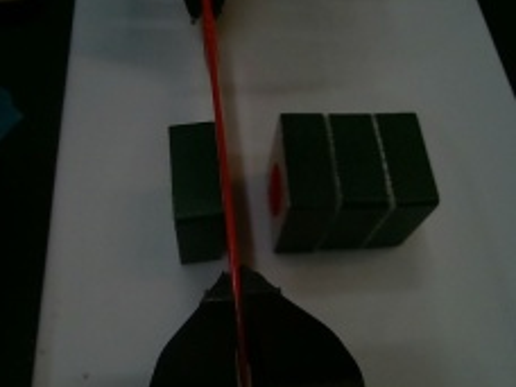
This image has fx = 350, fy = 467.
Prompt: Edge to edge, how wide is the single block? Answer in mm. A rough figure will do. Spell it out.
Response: nineteen millimetres

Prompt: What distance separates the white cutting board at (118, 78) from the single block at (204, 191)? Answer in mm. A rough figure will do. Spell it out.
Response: one hundred seven millimetres

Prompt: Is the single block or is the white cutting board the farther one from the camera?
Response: the white cutting board

